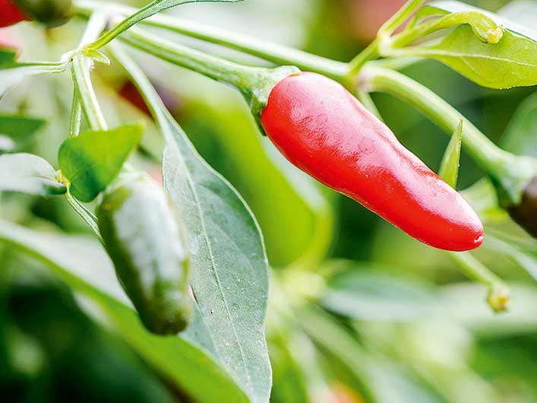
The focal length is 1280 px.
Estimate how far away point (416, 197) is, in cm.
19.9
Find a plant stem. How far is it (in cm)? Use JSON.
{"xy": [328, 69], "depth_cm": 22.6}
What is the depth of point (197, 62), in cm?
20.8
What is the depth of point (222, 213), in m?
0.206
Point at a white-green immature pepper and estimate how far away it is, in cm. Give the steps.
Position in the image: (147, 250)
Edge pixels: (124, 176), (173, 332)
Size in the image = sqrt((173 - 124)^2 + (332 - 176)^2) = 164 px
True size: about 2.2 cm
Distance from the camera = focal length * true size / size in the image = 1280 * 2.2 / 164 = 17.2 cm
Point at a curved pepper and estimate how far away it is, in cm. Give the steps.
Position in the image: (364, 160)
Edge pixels: (272, 90), (477, 245)
Size in the image = sqrt((477 - 272)^2 + (245 - 90)^2) = 257 px
True size: about 4.0 cm
Distance from the camera = focal length * true size / size in the image = 1280 * 4.0 / 257 = 19.9 cm
